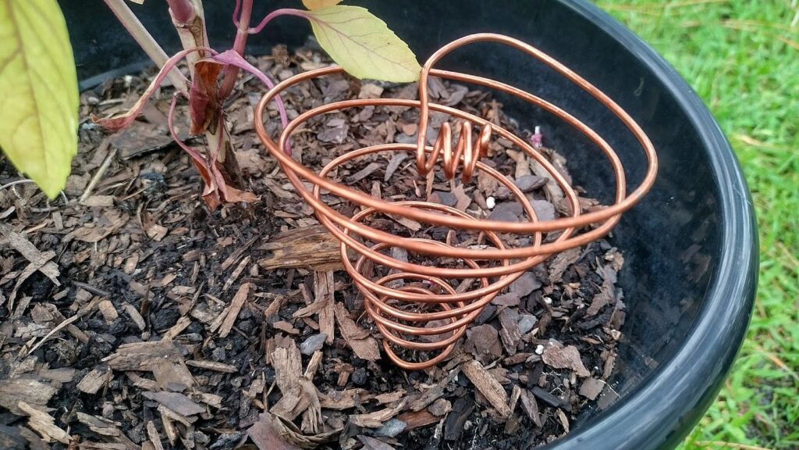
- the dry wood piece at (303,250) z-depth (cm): 27.5
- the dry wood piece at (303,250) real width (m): 0.014
